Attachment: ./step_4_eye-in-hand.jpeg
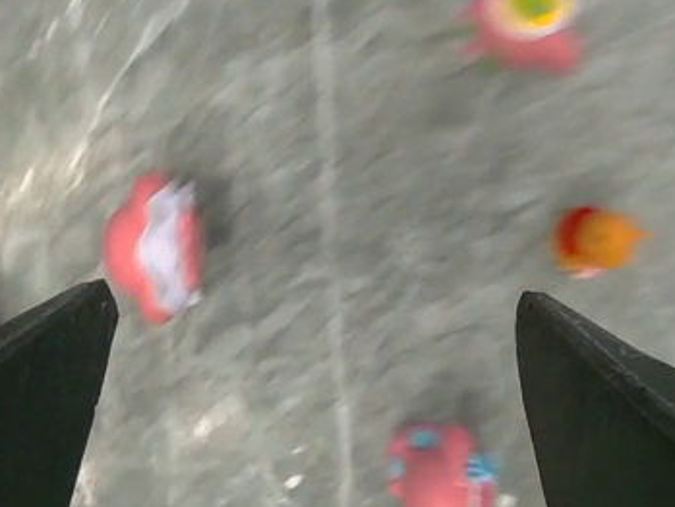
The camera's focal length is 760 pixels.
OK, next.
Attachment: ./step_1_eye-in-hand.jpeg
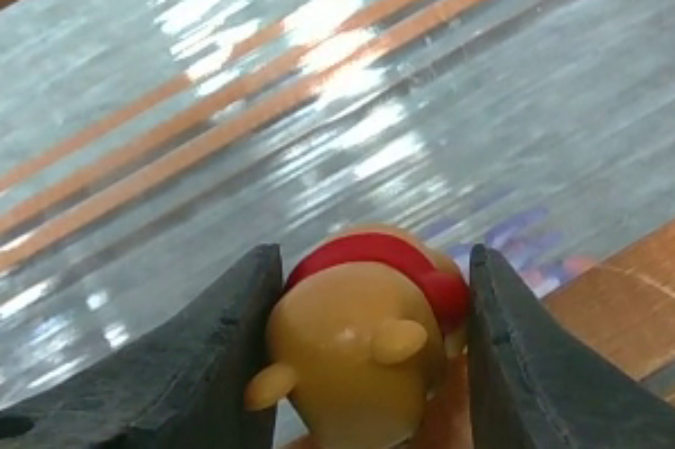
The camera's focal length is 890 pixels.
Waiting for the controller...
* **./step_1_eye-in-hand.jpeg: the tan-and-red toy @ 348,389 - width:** 3 centimetres
